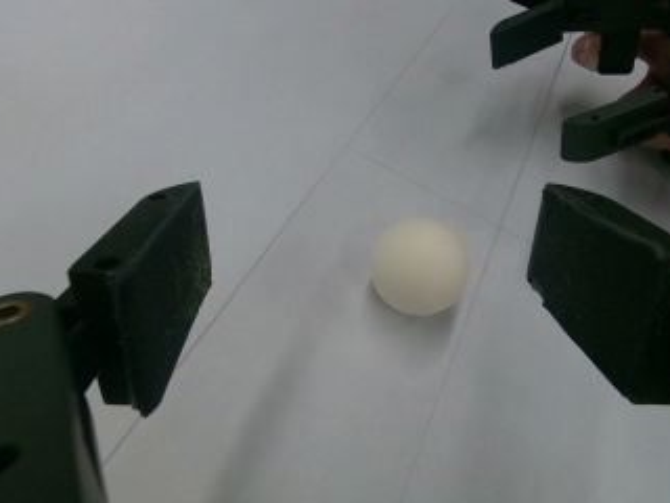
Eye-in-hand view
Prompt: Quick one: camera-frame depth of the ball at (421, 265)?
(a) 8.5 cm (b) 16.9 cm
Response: b

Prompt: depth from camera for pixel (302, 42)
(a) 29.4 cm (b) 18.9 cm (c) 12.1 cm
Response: a

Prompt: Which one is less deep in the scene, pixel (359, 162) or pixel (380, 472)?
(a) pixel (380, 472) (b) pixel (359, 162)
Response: a

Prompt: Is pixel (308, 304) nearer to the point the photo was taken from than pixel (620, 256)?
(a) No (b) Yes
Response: a

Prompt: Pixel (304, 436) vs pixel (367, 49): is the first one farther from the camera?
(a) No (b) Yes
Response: a

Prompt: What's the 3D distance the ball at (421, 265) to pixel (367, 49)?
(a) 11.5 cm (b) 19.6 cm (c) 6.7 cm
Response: b

